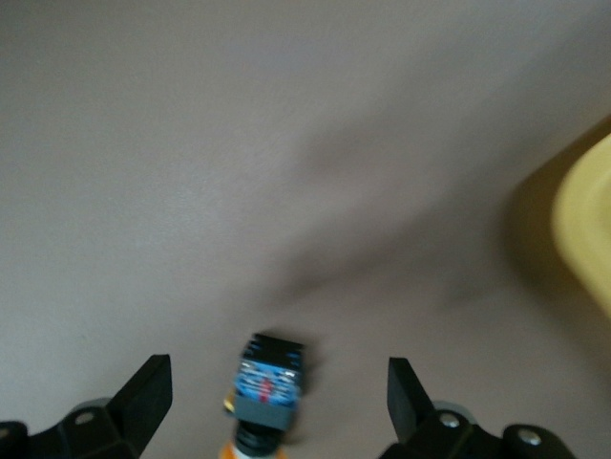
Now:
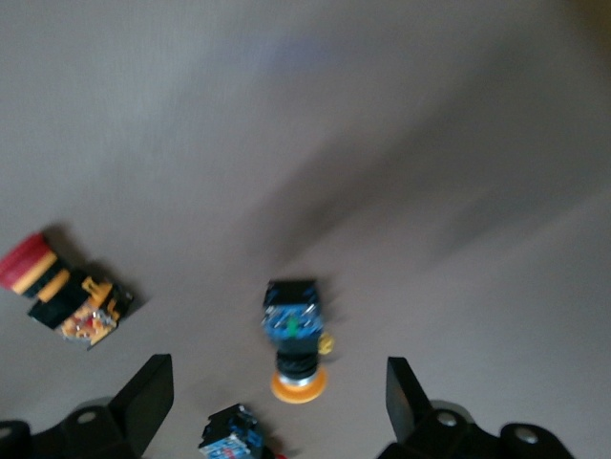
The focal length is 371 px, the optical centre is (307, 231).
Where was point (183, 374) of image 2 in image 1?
out of view
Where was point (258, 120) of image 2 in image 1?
[345, 433]
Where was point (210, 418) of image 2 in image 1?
out of view
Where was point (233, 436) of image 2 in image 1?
out of view
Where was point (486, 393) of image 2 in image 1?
out of view
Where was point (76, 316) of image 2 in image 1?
out of view
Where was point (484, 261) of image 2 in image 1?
out of view
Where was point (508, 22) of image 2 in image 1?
[569, 401]
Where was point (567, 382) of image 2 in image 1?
out of view
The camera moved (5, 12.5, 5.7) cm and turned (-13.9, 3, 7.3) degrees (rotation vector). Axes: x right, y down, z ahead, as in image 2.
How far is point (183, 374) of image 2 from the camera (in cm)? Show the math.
Same point in image 1: out of view, so can't triangulate
Depth by eye ~ 28.7 cm
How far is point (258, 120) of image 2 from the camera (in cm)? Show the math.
Same point in image 1: (345, 433)
Lens distortion: small
With the camera's turn undone = (345, 433) rotated by (13.9, -3, -7.3) degrees = (340, 323)
Parallax in y = 323 - 120 = 203 px
Pixels from centre = 323 - 231 = 92 px
Depth = (focal length * move down - pixels from centre * move ahead) / parallax = (371 * 12.5 - 92 * 5.7) / 203 = (4637.5 - 524.4) / 203 = 4113.1 / 203 = 20.3 cm
